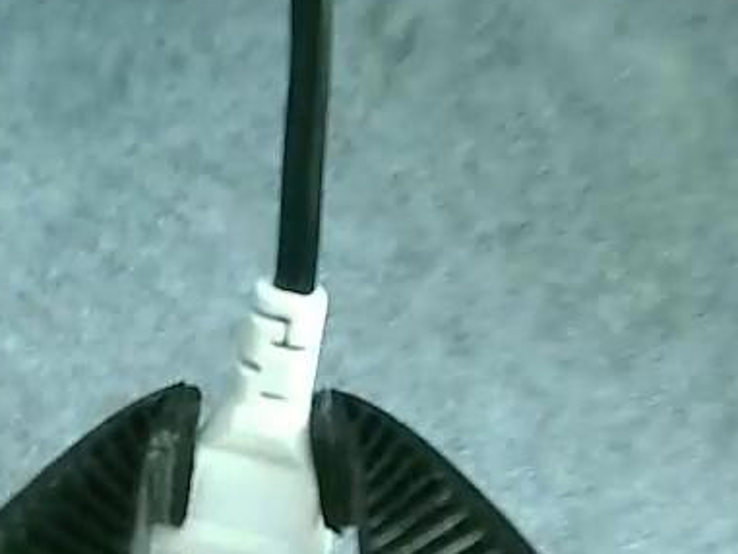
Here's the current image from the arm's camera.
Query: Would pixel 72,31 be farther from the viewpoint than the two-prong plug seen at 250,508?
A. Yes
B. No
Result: A. Yes
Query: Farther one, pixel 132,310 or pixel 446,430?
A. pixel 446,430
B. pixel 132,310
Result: A. pixel 446,430
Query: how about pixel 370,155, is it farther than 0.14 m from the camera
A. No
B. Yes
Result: B. Yes
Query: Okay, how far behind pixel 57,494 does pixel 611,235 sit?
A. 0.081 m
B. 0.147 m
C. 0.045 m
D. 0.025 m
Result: B. 0.147 m
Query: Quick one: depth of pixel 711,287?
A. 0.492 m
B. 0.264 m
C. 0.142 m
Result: B. 0.264 m
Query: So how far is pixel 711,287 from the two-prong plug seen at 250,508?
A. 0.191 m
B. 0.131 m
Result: A. 0.191 m
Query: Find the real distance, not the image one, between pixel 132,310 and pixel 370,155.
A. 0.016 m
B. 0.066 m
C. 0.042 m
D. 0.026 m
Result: B. 0.066 m
